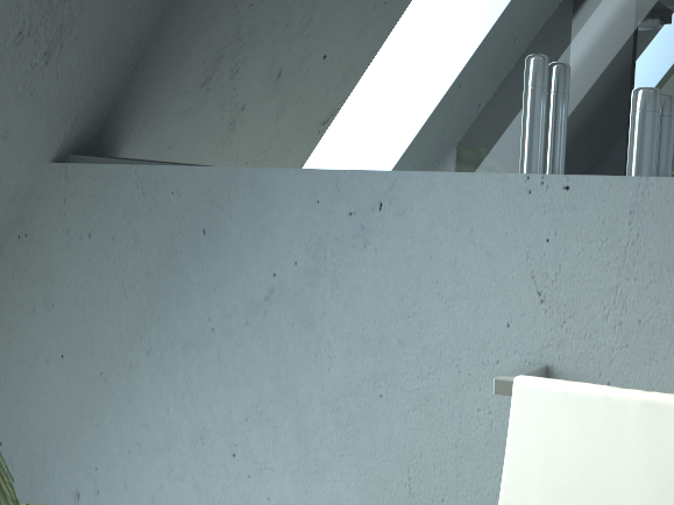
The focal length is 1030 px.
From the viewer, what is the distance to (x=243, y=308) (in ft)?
7.64

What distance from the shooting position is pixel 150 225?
2.45 meters

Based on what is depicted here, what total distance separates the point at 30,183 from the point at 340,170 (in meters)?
0.88

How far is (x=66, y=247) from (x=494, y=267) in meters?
1.14

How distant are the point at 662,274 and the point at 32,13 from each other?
1402mm

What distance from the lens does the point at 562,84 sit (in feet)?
6.77

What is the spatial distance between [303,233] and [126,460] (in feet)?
2.54

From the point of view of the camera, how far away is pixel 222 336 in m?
2.36

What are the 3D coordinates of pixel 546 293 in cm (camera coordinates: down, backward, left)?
(8, -197, -40)

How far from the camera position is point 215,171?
235 centimetres

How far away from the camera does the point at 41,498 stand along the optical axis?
8.83 ft

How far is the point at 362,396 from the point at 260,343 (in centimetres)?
28

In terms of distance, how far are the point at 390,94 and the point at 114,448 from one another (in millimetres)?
1107

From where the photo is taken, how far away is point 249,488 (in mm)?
2346

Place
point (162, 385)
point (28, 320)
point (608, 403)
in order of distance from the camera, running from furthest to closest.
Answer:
point (28, 320) > point (162, 385) > point (608, 403)

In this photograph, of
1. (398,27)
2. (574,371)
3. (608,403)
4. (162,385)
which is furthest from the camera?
(162,385)

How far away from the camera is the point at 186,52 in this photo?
99.4 inches

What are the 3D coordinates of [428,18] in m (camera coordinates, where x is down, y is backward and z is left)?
(-0.49, -2.20, -0.19)

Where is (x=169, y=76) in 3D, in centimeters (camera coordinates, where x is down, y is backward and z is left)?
(-43, -255, 41)

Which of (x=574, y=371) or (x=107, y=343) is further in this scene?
(x=107, y=343)

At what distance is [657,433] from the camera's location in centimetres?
167

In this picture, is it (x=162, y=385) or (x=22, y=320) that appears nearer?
(x=162, y=385)

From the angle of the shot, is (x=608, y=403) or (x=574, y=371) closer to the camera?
(x=608, y=403)
